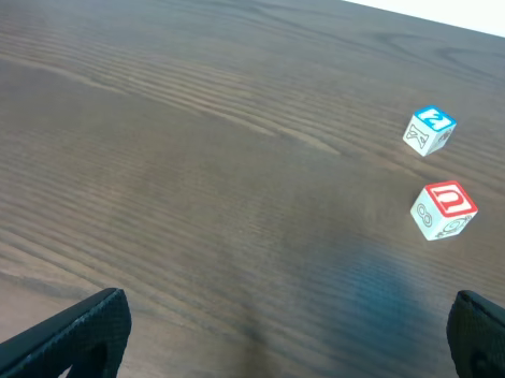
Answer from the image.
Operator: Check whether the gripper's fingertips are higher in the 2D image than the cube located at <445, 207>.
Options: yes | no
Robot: no
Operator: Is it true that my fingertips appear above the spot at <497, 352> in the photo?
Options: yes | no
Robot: yes
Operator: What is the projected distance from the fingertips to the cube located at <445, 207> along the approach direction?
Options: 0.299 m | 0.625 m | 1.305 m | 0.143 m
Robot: 0.143 m
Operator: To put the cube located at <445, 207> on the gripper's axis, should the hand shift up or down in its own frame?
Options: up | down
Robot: down
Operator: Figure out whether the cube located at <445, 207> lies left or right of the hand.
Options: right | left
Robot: right
